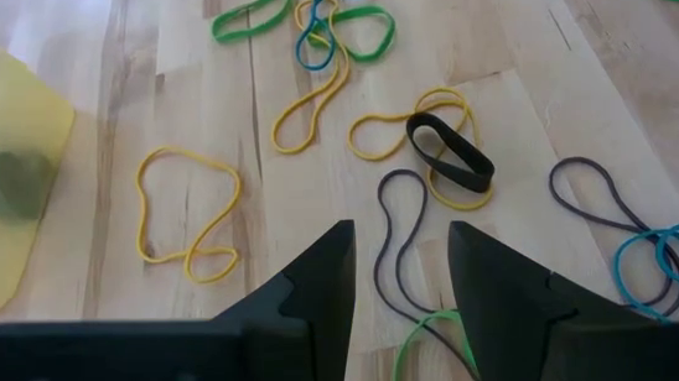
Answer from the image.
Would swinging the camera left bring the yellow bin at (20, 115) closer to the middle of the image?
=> yes
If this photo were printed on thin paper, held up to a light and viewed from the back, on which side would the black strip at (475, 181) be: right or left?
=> left
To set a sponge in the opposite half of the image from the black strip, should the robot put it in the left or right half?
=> left
